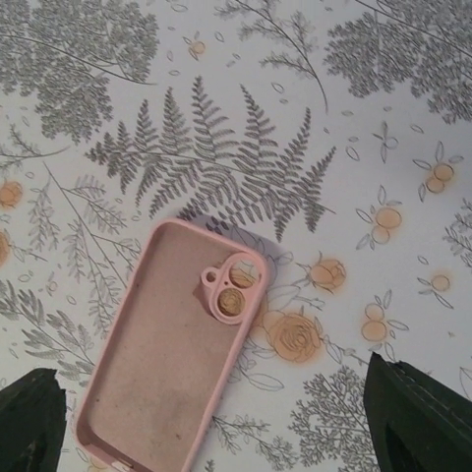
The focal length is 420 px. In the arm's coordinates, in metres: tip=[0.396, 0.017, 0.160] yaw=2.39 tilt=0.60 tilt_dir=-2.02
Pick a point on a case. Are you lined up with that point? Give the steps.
Case: at (179, 331)
Going straight down, the gripper lands at: (280, 330)
Offset right in the picture ≈ -0.059 m
Offset up in the picture ≈ -0.001 m
Picture right, in the arm's axes = (cos(yaw), sin(yaw)) = (cos(2.39), sin(2.39)) = (-0.731, 0.683)
Picture up, in the arm's axes = (-sin(yaw), cos(yaw)) = (-0.683, -0.731)
Move = offset right × picture right + offset up × picture up = -0.059 × (-0.731, 0.683) + (-0.001) × (-0.683, -0.731) = (0.044, -0.040) m
Goal = tip + move = (0.396, 0.017) + (0.044, -0.040) = (0.440, -0.023) m
Length of the move = √(0.044² + (-0.040)²) = 0.059 m
Lined up (within 0.02 m)? 0.059 ≥ 0.02, so no
